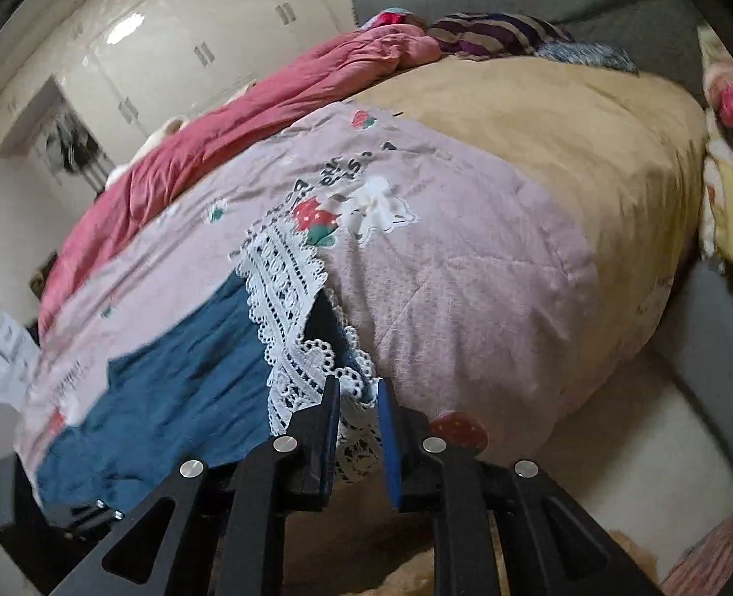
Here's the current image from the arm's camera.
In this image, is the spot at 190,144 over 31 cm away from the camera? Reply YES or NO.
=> YES
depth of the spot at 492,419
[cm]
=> around 19.3 cm
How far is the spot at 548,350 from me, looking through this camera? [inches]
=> around 7.4 in
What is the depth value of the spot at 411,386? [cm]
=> around 18.2 cm
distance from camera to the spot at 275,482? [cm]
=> around 6.1 cm
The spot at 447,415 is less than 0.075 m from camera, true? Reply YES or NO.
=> NO
